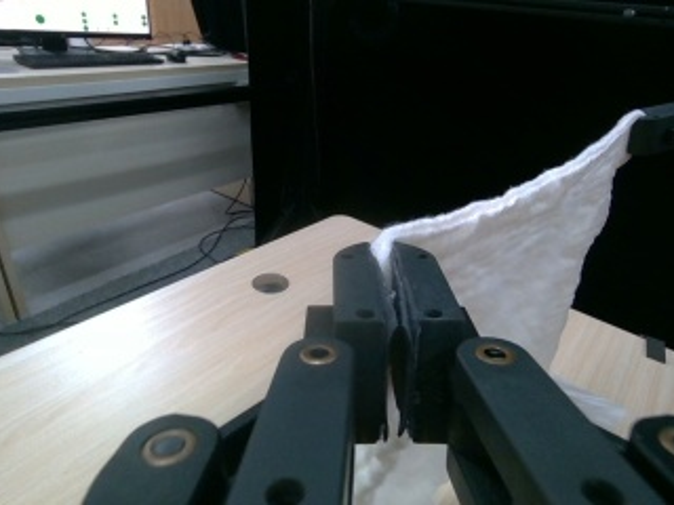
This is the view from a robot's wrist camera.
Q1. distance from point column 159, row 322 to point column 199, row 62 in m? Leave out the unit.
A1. 1.40

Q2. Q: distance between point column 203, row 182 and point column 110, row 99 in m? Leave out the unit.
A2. 0.75

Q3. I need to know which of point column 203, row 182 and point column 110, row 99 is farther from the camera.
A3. point column 203, row 182

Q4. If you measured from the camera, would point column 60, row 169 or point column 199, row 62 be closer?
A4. point column 60, row 169

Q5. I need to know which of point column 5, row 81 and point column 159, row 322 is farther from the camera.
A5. point column 5, row 81

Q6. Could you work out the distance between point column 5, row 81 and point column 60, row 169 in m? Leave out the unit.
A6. 0.31

